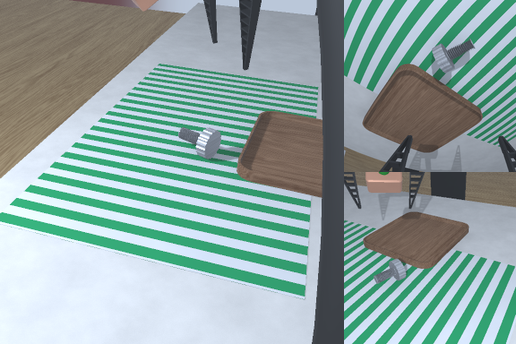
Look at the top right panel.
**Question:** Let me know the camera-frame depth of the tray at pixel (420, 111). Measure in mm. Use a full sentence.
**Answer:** Along the camera's viewing axis, the tray at pixel (420, 111) is 353 millimetres out.

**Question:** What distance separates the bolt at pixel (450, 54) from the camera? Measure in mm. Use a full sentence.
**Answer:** The camera is separated from the bolt at pixel (450, 54) by 232 millimetres.

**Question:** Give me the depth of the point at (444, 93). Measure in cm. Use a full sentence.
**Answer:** The distance between the lens and the point at (444, 93) is 31.8 centimetres.

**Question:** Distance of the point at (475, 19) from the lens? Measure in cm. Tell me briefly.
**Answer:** The point at (475, 19) is at a depth of 22.2 centimetres.

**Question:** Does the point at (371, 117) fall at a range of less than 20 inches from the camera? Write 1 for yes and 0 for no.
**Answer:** 1

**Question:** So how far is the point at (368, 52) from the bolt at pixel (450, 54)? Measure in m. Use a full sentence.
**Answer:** A straight line from the point at (368, 52) to the bolt at pixel (450, 54) would be 0.155 metres long.

